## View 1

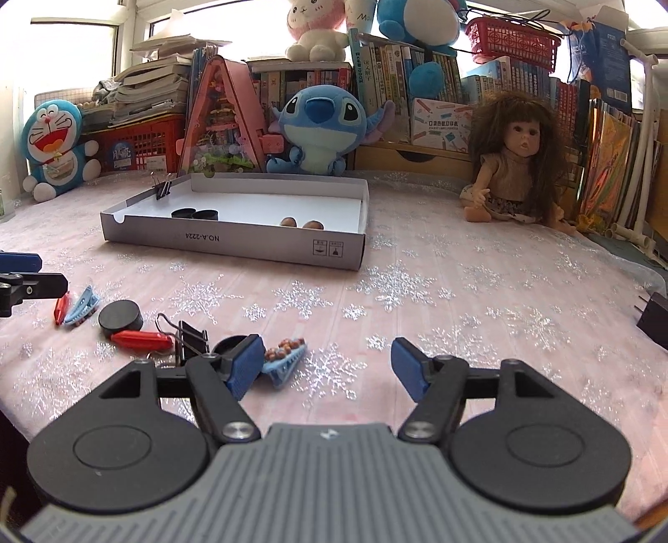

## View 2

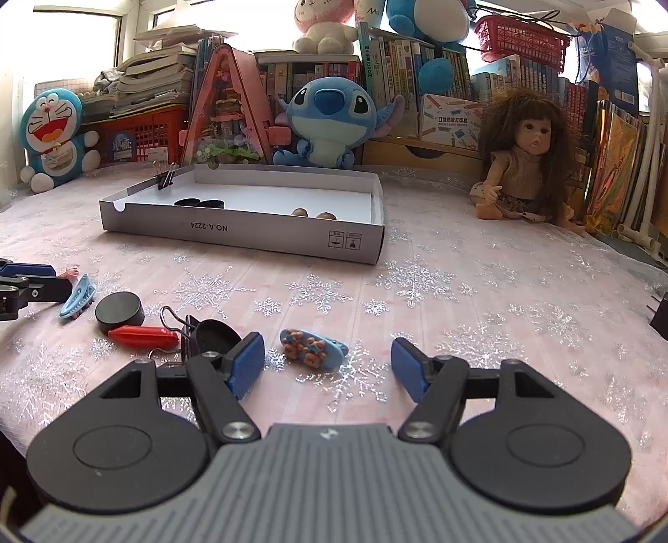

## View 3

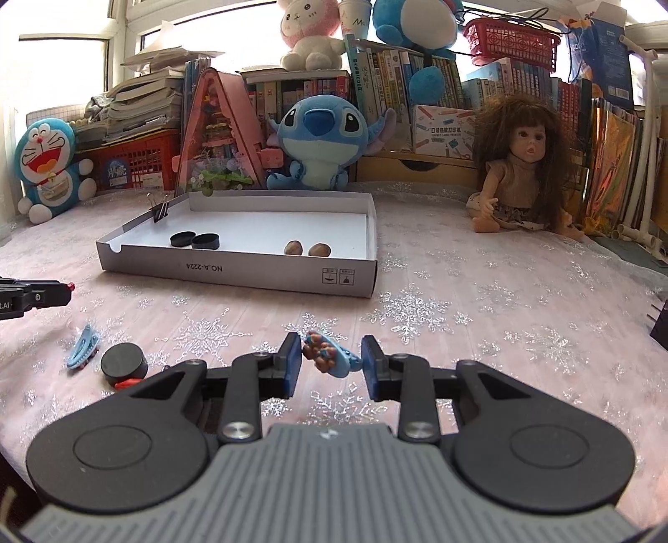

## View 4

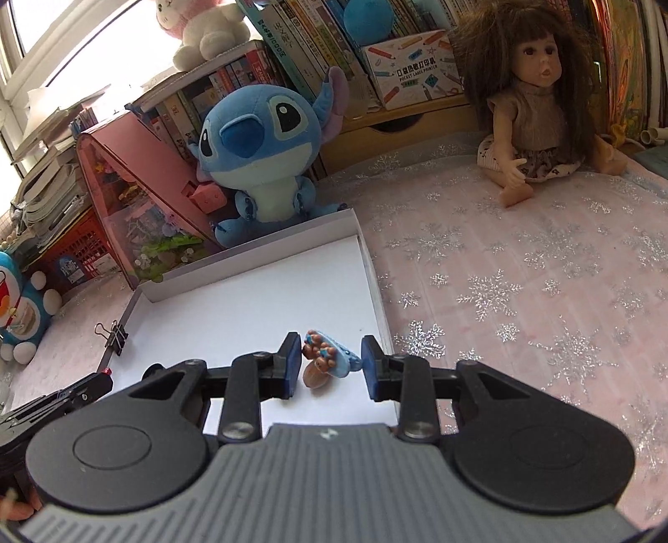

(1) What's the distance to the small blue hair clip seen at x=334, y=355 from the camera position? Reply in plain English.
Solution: Close to 14.2 cm.
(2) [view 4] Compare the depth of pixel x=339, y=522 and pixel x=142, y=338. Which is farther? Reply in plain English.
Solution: I'd go with pixel x=142, y=338.
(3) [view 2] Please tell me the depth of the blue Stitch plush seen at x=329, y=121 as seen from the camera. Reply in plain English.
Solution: The depth is 44.0 cm.
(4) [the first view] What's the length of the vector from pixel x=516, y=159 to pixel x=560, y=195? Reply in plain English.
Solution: roughly 14.1 cm
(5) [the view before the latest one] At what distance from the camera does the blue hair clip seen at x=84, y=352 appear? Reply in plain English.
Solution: I'd estimate 16.7 cm.
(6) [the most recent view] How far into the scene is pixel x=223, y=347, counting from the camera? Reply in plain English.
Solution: Around 27.1 cm.
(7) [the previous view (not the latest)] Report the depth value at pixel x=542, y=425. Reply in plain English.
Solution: The depth is 4.9 cm.
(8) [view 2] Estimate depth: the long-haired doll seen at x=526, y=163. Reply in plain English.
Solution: It's about 41.8 cm away.
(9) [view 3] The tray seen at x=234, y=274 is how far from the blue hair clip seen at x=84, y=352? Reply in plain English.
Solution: About 14.7 cm apart.
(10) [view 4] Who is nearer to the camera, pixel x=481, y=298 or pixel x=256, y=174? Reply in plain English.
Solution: The nearer one is pixel x=481, y=298.
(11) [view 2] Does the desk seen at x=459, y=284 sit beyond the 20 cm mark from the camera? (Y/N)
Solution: Y
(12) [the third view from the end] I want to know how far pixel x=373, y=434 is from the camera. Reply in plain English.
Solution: Maybe 5.5 cm.
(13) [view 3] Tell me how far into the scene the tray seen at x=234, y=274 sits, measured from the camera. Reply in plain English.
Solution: About 26.4 cm.
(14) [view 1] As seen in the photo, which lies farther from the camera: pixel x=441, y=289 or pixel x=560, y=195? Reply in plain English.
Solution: Pixel x=560, y=195 sits farther back.
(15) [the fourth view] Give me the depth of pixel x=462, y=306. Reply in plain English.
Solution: 22.4 cm.
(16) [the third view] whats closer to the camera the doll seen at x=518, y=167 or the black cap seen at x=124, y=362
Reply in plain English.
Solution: The black cap is nearer the lens.
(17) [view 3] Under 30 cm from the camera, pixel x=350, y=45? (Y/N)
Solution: N
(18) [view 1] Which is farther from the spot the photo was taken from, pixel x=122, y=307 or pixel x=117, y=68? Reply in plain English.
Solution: Pixel x=117, y=68 is the farther one.
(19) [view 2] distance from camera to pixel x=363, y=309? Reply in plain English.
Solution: It's roughly 20.6 cm from the lens.
